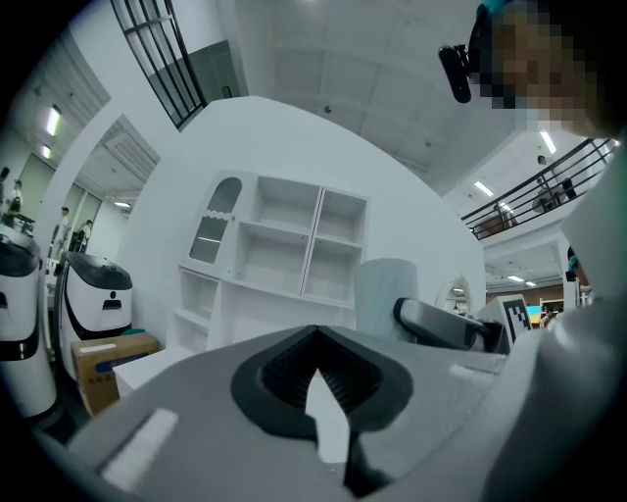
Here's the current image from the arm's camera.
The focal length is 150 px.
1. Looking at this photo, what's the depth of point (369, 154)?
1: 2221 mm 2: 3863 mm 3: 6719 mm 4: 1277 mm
4: 1277 mm
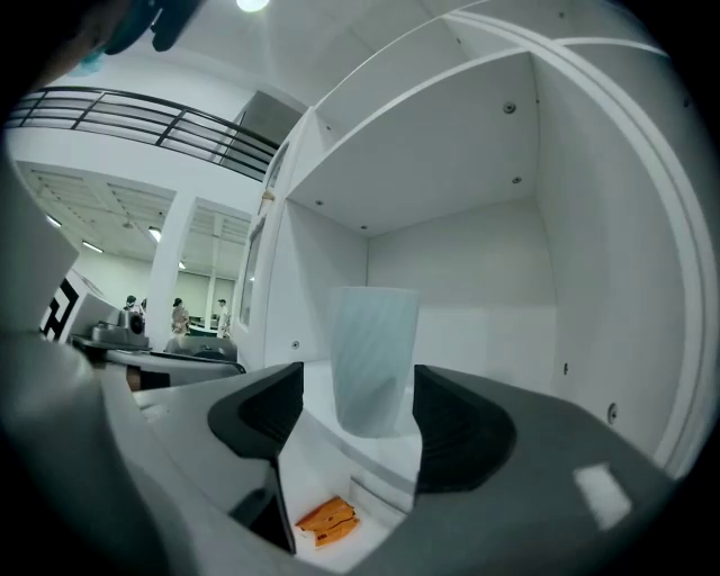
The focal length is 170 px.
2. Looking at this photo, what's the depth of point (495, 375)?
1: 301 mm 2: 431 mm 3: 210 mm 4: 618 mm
3: 210 mm
